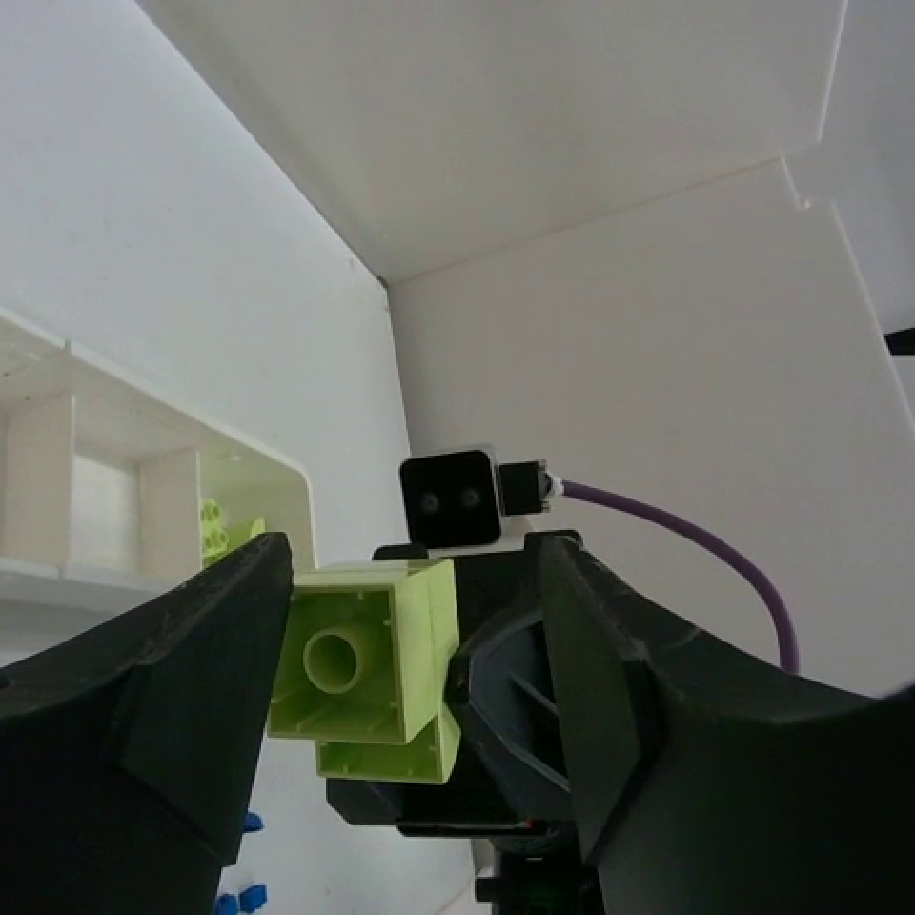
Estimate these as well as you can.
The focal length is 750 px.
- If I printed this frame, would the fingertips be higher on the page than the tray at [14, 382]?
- No.
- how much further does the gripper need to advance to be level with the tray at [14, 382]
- About 5.5 inches.
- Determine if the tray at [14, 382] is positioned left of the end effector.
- Yes
